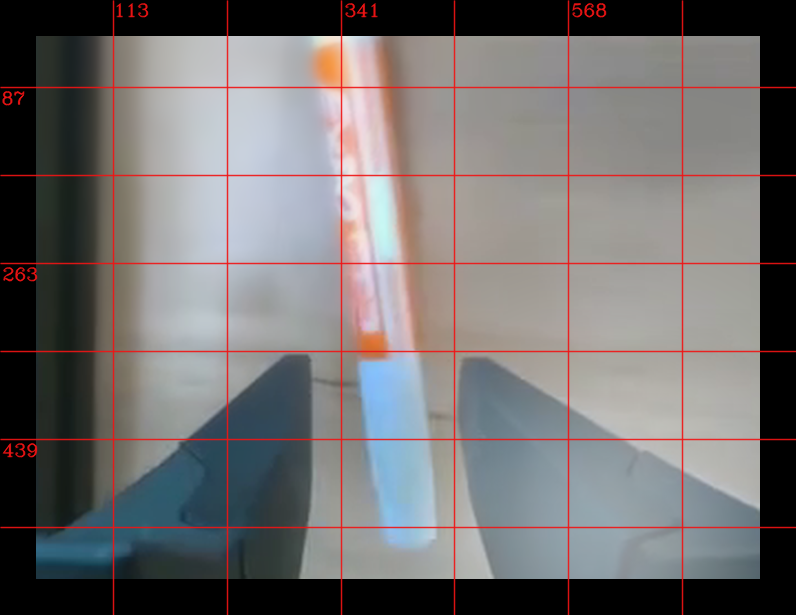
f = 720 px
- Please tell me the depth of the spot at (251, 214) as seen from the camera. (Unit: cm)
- approximately 12 cm
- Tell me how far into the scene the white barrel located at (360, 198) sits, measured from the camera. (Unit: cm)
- approximately 11 cm
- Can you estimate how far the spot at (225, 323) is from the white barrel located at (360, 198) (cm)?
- approximately 3 cm
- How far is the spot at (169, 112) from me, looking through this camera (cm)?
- approximately 12 cm
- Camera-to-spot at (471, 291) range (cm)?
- approximately 12 cm
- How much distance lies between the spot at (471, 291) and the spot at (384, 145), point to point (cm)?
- approximately 3 cm
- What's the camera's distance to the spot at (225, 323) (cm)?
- approximately 12 cm
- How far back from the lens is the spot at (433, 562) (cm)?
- approximately 12 cm
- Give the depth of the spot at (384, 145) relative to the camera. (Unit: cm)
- approximately 11 cm
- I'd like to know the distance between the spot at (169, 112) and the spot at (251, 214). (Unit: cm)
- approximately 2 cm
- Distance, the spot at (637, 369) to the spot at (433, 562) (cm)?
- approximately 5 cm
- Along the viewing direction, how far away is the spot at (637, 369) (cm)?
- approximately 12 cm
